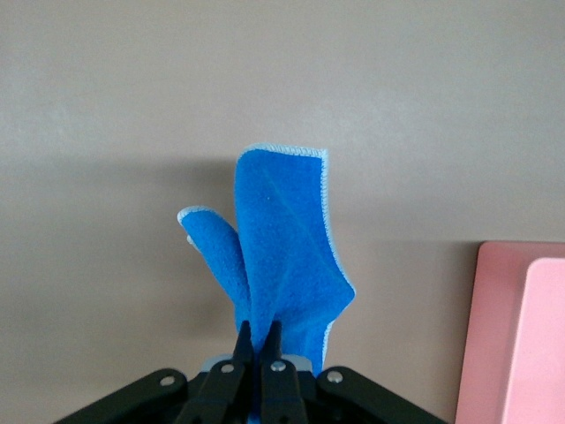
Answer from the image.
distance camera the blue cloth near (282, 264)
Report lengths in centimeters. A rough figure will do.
approximately 18 cm

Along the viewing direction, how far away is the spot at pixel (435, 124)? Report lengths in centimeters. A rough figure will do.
approximately 40 cm

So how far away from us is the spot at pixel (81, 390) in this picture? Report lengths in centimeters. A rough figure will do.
approximately 46 cm

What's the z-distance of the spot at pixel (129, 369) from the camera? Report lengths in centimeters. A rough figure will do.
approximately 46 cm

